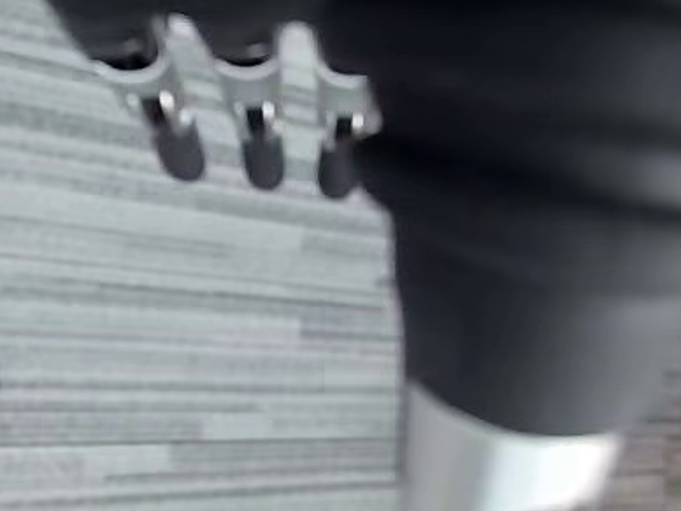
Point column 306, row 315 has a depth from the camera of sixty-four centimetres.
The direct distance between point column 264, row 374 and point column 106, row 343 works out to eighteen centimetres.
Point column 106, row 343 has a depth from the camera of fifty-six centimetres.
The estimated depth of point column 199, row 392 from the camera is fifty-nine centimetres.
